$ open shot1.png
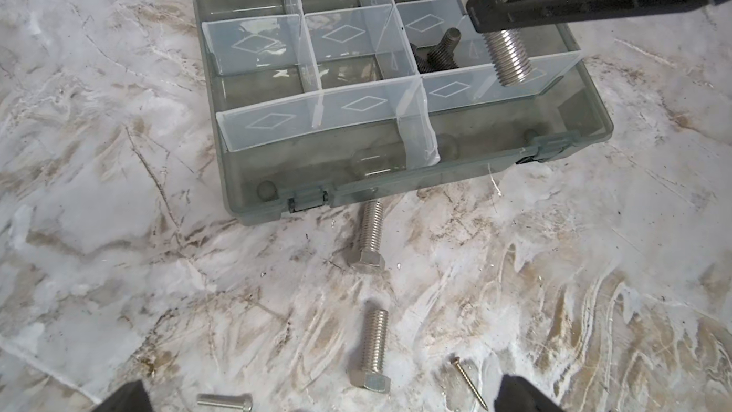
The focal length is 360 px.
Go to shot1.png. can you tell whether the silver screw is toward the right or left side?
left
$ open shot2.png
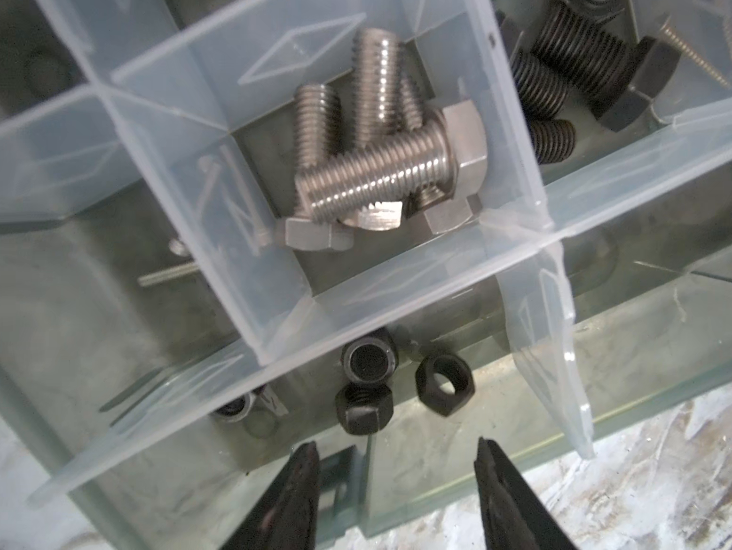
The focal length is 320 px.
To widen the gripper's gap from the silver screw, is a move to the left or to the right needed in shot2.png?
left
